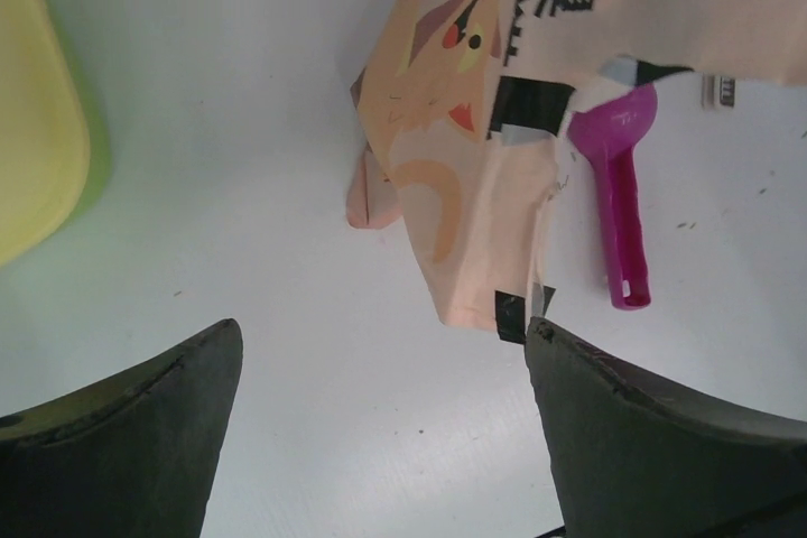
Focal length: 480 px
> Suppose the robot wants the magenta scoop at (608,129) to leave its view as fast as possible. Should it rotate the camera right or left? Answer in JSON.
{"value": "left"}
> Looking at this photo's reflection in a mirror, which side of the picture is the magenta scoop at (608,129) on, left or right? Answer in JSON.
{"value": "left"}
